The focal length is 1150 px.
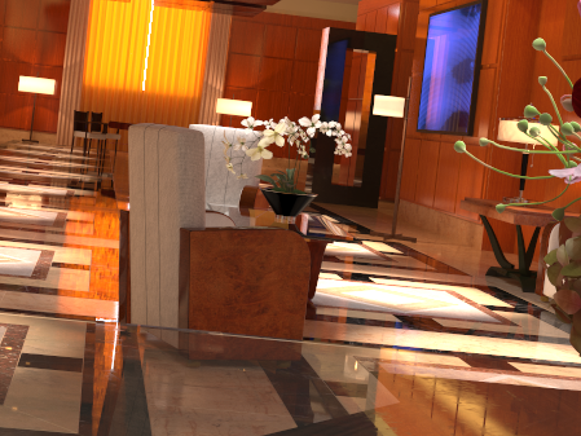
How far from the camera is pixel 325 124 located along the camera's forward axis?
6.67 metres

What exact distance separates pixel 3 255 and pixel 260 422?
6433 mm

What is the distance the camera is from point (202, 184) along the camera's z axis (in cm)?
458

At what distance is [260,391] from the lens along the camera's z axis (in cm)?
117

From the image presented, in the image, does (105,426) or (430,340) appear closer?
(105,426)

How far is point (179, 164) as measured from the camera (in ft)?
14.8

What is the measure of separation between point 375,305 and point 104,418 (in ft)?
20.0

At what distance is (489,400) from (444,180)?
11.9 m

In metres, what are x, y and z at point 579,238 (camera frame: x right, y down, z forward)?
(0.20, 0.01, 0.80)

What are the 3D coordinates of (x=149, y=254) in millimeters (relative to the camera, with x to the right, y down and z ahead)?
(-595, 152, 4832)

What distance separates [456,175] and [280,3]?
52.1ft

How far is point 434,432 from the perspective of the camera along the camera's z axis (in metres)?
1.10

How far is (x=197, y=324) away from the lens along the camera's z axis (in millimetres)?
4528

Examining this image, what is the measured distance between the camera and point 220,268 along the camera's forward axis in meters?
4.55

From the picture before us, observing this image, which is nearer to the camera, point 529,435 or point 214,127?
point 529,435

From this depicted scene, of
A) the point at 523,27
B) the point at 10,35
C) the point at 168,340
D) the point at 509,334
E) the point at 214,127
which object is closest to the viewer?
the point at 168,340

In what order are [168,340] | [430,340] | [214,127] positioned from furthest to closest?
[214,127] > [430,340] > [168,340]

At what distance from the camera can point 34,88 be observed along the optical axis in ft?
84.5

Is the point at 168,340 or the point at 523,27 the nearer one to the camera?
the point at 168,340

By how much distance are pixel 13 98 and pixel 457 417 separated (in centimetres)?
2666

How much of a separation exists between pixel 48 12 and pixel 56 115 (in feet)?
8.14

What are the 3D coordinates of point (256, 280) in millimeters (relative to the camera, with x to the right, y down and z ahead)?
(-137, 247, 4639)

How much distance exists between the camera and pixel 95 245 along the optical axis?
8.35 metres
